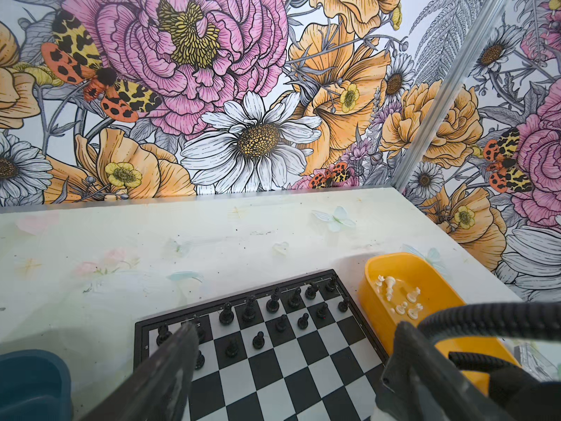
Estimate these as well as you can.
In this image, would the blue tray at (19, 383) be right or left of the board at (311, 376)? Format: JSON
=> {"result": "left"}
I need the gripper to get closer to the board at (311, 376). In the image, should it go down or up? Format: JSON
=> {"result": "down"}
